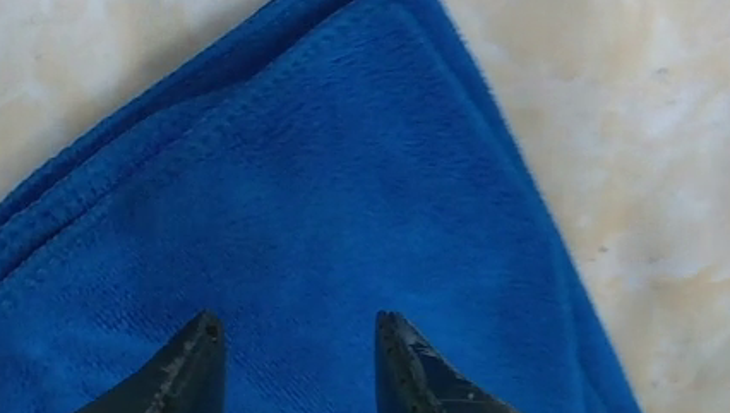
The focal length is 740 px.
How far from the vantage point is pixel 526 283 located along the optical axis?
0.208 m

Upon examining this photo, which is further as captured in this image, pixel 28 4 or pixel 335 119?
pixel 335 119

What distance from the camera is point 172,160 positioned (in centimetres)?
16.3

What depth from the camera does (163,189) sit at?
165mm

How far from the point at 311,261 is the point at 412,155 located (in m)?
0.036

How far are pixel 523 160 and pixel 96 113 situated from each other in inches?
4.30

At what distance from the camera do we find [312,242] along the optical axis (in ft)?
0.603

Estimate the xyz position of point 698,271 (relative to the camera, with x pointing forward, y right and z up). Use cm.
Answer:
(25.8, 11.1, -2.2)

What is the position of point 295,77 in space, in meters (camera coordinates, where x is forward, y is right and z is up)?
(0.170, -0.016, 0.029)

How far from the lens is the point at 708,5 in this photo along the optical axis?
9.19 inches

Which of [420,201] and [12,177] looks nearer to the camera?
[12,177]

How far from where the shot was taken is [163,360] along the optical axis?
0.368 ft

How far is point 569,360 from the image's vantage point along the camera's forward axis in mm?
221

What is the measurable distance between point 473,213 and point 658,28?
0.084m

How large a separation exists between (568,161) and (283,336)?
0.099 metres

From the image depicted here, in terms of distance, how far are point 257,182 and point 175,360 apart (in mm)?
69

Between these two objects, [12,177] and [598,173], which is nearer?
[12,177]

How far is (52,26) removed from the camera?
0.153 meters

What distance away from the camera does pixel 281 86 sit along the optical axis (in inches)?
6.67

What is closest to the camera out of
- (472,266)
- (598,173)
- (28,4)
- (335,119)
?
(28,4)

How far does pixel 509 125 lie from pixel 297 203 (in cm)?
6.8

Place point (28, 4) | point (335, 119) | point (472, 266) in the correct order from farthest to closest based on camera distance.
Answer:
point (472, 266) > point (335, 119) > point (28, 4)

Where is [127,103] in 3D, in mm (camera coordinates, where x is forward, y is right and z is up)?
(162, -53, 23)
